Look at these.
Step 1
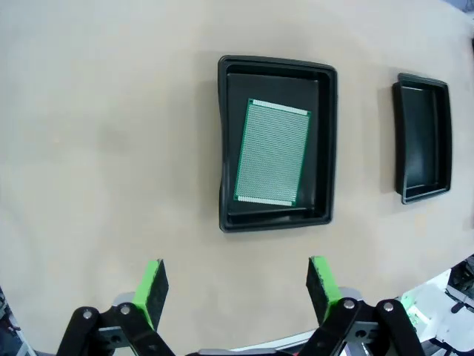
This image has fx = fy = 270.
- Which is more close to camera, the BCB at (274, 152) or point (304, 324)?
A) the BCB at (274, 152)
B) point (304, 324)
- A)
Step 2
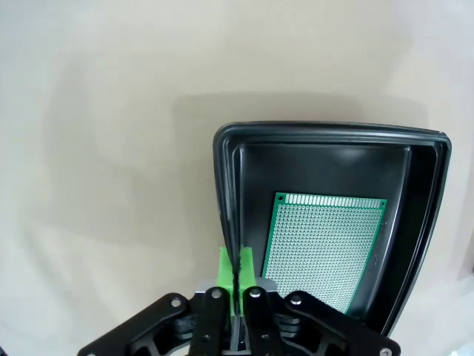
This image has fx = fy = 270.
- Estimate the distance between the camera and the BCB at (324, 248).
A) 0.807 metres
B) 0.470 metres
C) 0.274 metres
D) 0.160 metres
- D)
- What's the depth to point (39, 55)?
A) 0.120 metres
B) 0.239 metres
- A)
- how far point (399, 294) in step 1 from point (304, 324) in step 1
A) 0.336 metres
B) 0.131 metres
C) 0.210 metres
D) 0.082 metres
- C)
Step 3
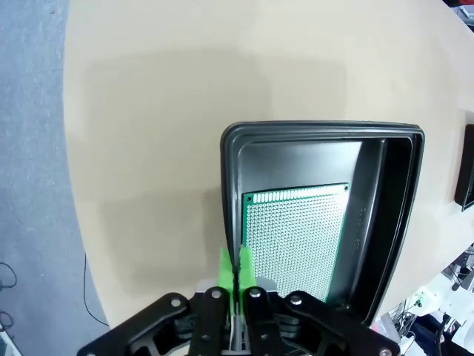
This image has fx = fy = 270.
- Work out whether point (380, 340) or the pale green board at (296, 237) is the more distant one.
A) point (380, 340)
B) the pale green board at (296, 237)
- B)
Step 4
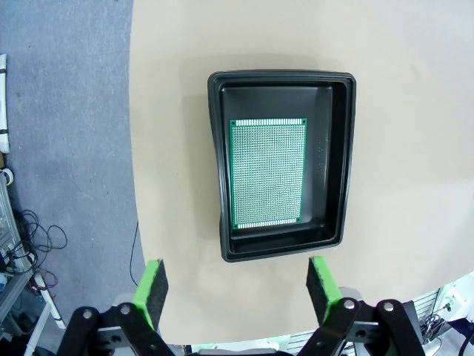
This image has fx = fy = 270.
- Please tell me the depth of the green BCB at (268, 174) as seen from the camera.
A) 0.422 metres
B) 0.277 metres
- B)
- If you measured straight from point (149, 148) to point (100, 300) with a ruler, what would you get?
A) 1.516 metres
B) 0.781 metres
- A)
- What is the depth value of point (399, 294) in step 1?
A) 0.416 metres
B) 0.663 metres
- A)
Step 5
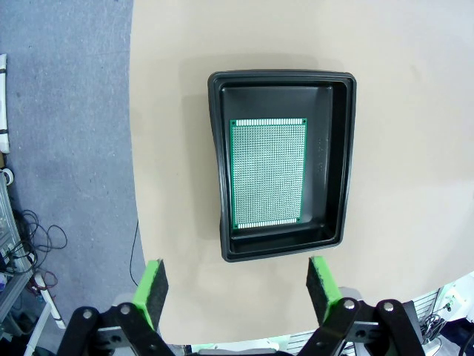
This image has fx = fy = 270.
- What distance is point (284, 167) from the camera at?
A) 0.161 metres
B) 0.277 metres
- B)
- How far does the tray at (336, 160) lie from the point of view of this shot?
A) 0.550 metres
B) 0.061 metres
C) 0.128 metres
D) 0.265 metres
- D)
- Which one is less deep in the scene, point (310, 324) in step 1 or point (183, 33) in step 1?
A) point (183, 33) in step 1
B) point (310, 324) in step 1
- A)
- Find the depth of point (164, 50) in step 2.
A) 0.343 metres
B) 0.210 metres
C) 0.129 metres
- C)
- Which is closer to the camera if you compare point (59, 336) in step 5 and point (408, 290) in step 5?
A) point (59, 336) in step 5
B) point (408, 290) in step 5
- B)
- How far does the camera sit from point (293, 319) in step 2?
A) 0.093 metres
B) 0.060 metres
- A)
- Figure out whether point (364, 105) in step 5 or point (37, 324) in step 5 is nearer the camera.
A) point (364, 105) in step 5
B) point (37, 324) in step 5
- A)
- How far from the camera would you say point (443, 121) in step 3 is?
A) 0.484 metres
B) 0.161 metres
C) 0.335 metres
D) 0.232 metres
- C)
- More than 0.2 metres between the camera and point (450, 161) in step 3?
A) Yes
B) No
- A)
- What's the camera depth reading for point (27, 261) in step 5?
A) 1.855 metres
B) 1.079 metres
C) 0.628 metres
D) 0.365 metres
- B)
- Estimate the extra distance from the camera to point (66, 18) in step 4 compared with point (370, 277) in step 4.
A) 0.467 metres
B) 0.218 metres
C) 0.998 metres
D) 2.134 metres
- A)
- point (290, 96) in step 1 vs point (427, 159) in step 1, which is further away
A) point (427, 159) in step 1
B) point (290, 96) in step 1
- A)
